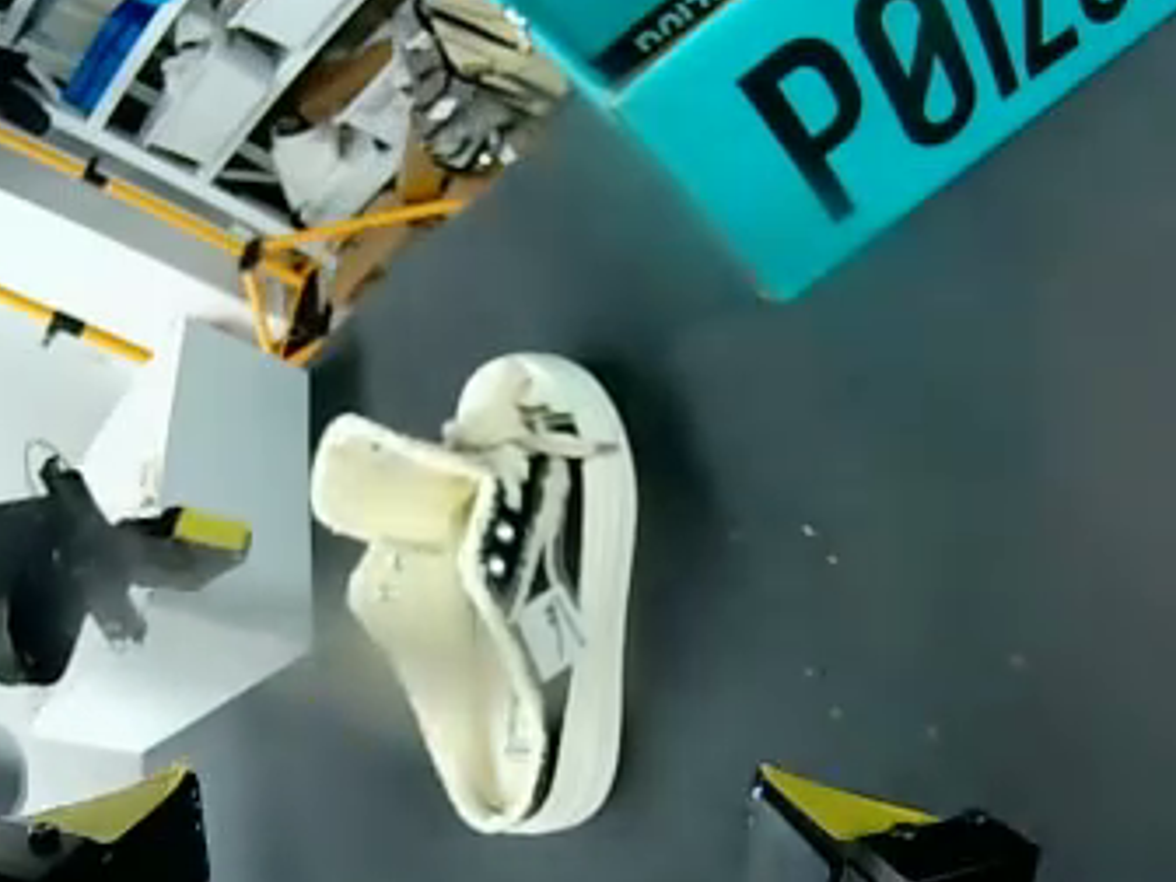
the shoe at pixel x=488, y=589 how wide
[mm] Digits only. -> 133
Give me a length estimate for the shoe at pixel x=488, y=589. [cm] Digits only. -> 20.7
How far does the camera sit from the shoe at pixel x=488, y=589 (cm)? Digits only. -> 32.1
